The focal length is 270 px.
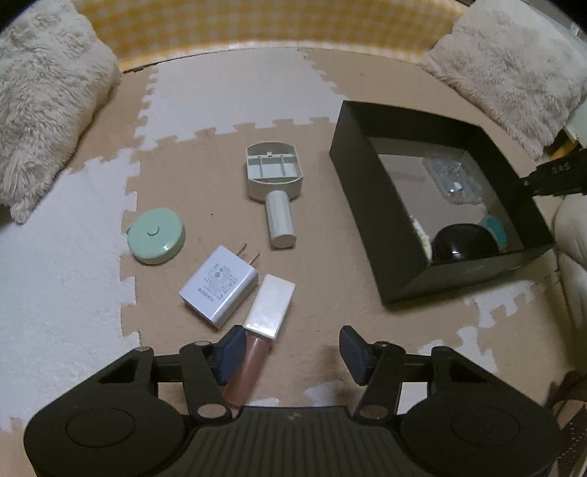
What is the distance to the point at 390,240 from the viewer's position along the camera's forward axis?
0.183 metres

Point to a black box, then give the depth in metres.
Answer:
(371, 191), 0.197 metres

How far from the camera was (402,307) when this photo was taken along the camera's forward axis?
0.206 meters

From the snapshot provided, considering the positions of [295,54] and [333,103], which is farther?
[295,54]

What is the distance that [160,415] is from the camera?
54mm

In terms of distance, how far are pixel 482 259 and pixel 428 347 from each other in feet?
0.266

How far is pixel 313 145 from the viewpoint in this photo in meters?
0.278

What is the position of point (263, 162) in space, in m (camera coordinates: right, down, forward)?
(-0.026, -0.095, 0.237)

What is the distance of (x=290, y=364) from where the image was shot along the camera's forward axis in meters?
0.179

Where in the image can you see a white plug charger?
(219, 284)

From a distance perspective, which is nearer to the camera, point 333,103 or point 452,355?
point 452,355

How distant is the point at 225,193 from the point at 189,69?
318 millimetres

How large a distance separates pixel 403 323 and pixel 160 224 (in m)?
0.209

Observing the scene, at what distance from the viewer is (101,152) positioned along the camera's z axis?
0.250m

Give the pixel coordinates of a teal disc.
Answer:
(493, 228)

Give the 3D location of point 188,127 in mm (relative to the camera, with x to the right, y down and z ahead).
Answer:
(-122, -164, 275)

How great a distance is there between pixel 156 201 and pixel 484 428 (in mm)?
268

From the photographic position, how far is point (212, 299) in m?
0.169

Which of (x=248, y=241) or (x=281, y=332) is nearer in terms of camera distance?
(x=281, y=332)

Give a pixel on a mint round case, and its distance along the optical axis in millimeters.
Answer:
(156, 235), 196 millimeters

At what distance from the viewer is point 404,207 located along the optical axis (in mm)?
161

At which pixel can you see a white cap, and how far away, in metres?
(264, 319), 0.160 metres

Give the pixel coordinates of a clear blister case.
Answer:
[453, 180]
